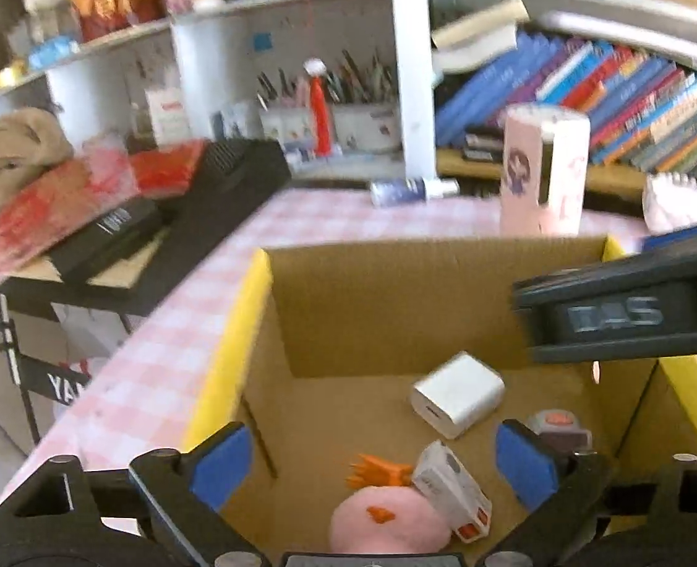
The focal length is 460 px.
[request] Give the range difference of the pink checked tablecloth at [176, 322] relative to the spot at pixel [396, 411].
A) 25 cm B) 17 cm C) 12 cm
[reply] C)
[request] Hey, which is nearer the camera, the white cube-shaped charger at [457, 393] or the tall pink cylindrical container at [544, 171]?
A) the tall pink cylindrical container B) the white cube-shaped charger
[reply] B)
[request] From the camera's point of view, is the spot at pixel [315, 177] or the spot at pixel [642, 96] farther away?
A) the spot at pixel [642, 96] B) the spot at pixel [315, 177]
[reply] B)
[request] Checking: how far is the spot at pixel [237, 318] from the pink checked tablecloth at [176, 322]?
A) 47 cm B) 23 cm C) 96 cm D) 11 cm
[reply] B)
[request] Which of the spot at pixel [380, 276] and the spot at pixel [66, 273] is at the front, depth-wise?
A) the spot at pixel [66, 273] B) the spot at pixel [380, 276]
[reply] B)
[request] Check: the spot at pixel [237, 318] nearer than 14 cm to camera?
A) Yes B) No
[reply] B)
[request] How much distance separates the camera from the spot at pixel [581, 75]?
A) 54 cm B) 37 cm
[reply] A)
